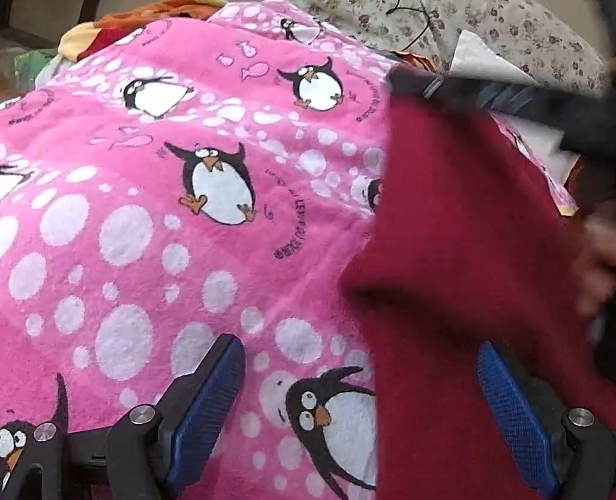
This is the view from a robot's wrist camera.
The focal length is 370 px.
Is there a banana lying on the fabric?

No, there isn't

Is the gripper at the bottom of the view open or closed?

Open

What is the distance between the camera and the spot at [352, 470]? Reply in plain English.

Along the camera's viewing axis, the spot at [352, 470] is 11.4cm out.

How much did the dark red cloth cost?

Can't tell from the photo

